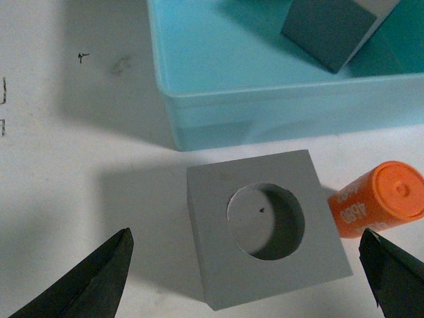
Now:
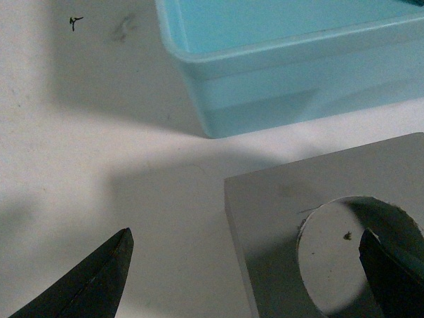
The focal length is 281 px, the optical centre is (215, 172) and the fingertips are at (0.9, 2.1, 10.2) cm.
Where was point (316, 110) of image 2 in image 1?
[255, 136]
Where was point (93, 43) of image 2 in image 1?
[95, 73]
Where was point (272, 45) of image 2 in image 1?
[227, 91]
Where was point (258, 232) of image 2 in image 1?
[205, 199]
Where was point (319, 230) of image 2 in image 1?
[244, 205]
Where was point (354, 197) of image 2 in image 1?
[265, 184]
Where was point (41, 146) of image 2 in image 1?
[47, 146]
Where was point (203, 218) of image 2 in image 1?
[170, 207]
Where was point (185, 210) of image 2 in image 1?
[157, 200]
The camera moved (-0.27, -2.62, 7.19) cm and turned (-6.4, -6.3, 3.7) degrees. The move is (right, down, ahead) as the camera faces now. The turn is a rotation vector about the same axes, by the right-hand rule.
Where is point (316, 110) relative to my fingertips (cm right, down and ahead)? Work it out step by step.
Same point in image 1: (255, 136)
Lens distortion: small
Corrected for the turn = (255, 136) rotated by (6.4, 6.3, -3.7) degrees = (285, 99)
Parallax in x = 285 - 316 = -31 px
Pixels from centre = 285 - 215 = 70 px
Depth = (focal length · move right - pixels from centre · move ahead) / parallax = (281 · (-0.27) - 70 · 7.19) / (-31) = (-75.87 - 503.3) / (-31) = -579.17 / (-31) = 18.7 cm
Right of the camera = (x - centre x) · depth / focal length = (316 - 215) · 18.7 / 281 = 6.7 cm
Down from the camera = (y - centre y) · depth / focal length = (110 - 172) · 18.7 / 281 = -4.1 cm
From the fingertips = (right, down, depth) - fingertips = (6.7, -4.1, 18.7) - (0.9, 2.1, 10.2) = (5.8, -6.2, 8.5) cm
Between the fingers? no
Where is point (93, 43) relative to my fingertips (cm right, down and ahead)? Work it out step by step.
Same point in image 1: (95, 73)
Lens distortion: small
Corrected for the turn = (95, 73) rotated by (6.4, 6.3, -3.7) degrees = (119, 48)
Parallax in x = 119 - 93 = 26 px
Pixels from centre = 119 - 215 = -96 px
Depth = (focal length · move right - pixels from centre · move ahead) / parallax = (281 · (-0.27) - (-96) · 7.19) / 26 = (-75.87 - (-690.24)) / 26 = 614.37 / 26 = 23.6 cm
Right of the camera ≈ -10.4 cm
Down from the camera ≈ -11.0 cm
From the fingertips = (right, down, depth) - fingertips = (-10.4, -11.0, 23.6) - (0.9, 2.1, 10.2) = (-11.3, -13.1, 13.4) cm
Between the fingers? no
